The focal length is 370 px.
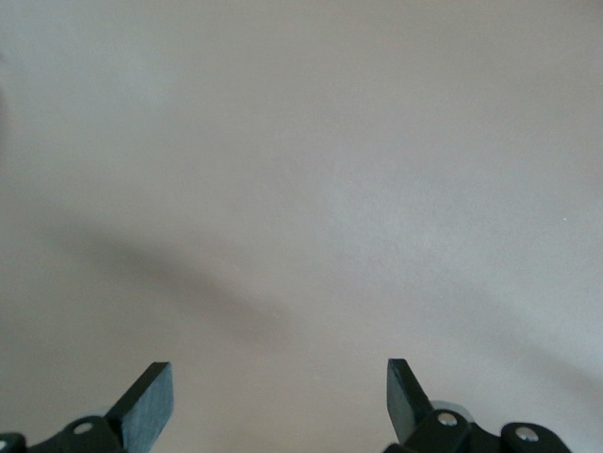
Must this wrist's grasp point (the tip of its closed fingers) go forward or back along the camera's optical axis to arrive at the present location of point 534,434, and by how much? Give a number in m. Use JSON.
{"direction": "back", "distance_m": 0.070}

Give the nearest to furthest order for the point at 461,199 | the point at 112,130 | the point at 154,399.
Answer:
the point at 154,399, the point at 112,130, the point at 461,199

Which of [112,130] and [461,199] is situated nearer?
[112,130]

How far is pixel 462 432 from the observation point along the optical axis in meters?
0.099

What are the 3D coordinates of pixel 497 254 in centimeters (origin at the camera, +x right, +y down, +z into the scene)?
(21.1, 2.6, 39.5)

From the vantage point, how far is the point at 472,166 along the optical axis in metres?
0.387

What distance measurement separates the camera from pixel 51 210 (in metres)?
0.351

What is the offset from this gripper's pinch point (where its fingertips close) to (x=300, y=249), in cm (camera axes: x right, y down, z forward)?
(0.6, -4.3, 21.2)

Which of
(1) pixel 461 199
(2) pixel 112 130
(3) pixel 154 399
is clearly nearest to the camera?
(3) pixel 154 399

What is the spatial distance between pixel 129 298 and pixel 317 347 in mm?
197

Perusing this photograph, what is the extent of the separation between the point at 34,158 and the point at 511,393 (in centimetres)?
55.5

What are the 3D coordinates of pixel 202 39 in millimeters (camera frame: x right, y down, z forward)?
(-100, -187, 354)

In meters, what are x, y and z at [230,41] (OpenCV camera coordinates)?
(-0.073, -0.186, 0.357)

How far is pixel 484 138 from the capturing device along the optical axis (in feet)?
1.268

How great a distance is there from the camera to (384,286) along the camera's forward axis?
38.6 cm

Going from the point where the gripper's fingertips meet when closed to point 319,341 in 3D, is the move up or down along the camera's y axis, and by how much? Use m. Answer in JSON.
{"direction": "down", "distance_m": 0.054}

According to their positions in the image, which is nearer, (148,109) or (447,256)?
(148,109)

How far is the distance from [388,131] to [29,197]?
360 mm

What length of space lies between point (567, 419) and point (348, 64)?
0.463 m

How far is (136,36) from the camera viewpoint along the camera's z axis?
1.144 feet

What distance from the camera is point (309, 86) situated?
14.44 inches

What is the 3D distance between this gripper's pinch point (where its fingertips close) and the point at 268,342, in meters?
0.222

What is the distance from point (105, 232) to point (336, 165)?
240 millimetres

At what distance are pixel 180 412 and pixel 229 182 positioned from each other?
242mm

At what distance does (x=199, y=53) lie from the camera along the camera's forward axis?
35.5cm

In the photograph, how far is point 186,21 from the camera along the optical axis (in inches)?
13.86

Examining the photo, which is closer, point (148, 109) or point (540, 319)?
point (148, 109)
